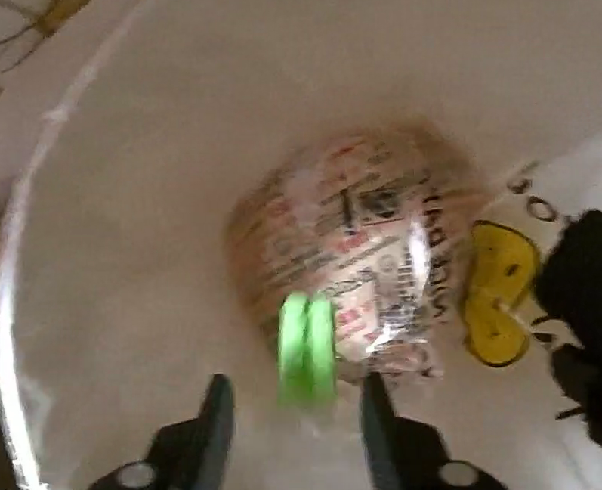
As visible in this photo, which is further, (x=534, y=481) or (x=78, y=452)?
(x=534, y=481)

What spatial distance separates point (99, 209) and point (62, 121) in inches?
1.32

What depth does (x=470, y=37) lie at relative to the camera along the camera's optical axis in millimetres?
166

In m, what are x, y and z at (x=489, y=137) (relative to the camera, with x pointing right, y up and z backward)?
(0.105, 0.062, -0.241)

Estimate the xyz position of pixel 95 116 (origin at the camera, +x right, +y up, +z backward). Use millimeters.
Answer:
(-46, 29, -94)

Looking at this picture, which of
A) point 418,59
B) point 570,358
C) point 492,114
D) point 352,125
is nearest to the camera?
point 570,358

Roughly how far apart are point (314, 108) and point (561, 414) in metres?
0.203

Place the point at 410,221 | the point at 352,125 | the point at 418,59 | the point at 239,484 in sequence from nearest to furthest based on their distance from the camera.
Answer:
the point at 239,484
the point at 418,59
the point at 352,125
the point at 410,221

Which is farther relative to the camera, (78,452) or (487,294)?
(487,294)

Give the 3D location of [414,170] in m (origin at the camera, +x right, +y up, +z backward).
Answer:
(0.087, 0.058, -0.348)

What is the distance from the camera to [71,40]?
0.094 metres

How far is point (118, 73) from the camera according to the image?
9.2cm

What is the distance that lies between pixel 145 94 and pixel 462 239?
0.926 ft

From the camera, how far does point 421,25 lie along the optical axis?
160mm

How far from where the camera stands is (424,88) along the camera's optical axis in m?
0.233

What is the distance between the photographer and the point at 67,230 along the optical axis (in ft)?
0.338

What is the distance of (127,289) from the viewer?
0.150m

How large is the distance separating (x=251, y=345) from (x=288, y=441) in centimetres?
10.0

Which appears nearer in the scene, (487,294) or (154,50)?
(154,50)

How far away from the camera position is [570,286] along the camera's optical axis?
0.103m

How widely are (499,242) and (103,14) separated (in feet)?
0.899

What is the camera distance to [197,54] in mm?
112

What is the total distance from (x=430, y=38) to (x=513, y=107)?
61mm
